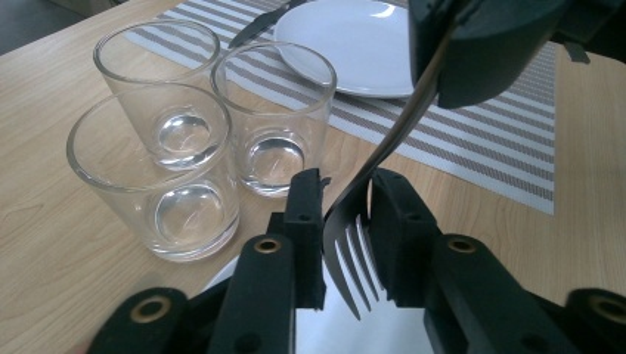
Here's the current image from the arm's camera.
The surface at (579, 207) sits 9.8in from the camera.
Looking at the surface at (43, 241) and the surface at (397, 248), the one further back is the surface at (43, 241).
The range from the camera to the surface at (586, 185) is 10.4in.
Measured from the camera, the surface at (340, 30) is 15.2in away.
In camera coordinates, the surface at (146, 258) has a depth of 7.8in.
